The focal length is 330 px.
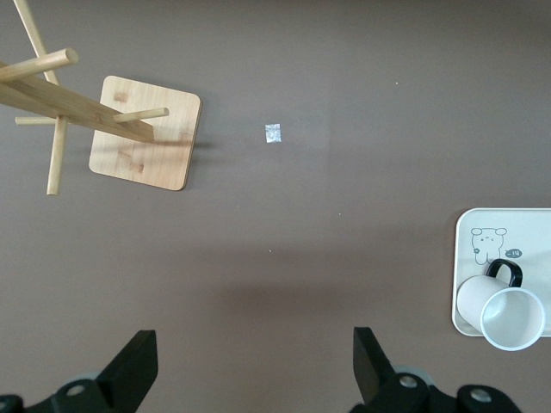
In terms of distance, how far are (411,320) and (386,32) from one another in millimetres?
480

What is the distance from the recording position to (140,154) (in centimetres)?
54.9

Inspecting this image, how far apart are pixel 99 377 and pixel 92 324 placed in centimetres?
55.3

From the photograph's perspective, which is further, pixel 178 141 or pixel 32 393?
pixel 32 393

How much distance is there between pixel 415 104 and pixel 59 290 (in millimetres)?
679

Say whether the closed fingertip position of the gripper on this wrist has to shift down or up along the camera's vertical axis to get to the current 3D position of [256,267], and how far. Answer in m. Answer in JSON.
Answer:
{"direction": "down", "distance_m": 0.034}

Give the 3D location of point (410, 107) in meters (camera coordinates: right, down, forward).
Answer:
(0.215, -0.168, 0.540)

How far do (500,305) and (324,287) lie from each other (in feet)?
0.992

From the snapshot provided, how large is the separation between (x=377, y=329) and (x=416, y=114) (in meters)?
0.367

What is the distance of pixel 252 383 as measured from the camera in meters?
0.584

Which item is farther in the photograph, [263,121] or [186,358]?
[186,358]

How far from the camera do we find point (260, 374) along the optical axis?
582mm

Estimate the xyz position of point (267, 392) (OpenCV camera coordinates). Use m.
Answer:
(-0.019, 0.322, 0.585)

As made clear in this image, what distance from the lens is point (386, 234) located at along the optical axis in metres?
0.558

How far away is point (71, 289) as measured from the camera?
0.575 meters

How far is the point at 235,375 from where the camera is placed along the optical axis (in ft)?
1.913

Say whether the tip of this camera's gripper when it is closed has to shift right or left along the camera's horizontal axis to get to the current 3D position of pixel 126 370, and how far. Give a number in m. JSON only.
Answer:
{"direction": "left", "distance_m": 0.045}

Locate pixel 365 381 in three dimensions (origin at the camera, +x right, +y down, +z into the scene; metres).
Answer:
(0.034, 0.067, 0.129)

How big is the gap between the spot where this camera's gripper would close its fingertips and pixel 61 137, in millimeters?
289

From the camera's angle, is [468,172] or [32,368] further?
[32,368]

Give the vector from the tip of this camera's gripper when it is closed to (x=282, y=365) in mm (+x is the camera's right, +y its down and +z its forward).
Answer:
(18, 208, 416)

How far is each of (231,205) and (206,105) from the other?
0.168 m

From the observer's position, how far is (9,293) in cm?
57.7

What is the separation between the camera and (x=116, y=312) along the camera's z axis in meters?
0.577

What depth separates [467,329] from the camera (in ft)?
1.850
